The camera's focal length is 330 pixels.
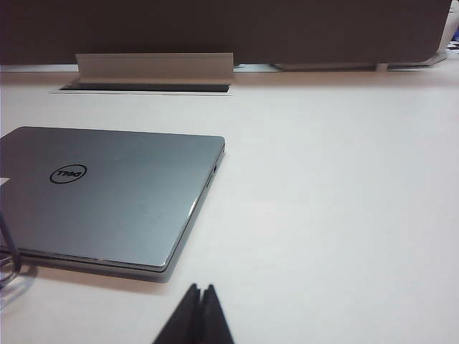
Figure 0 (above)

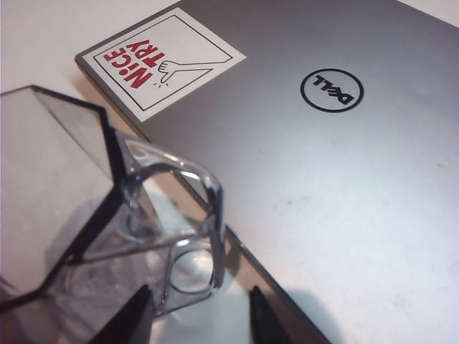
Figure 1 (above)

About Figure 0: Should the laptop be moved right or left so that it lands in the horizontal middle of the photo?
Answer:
Right.
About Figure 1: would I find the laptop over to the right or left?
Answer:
Right.
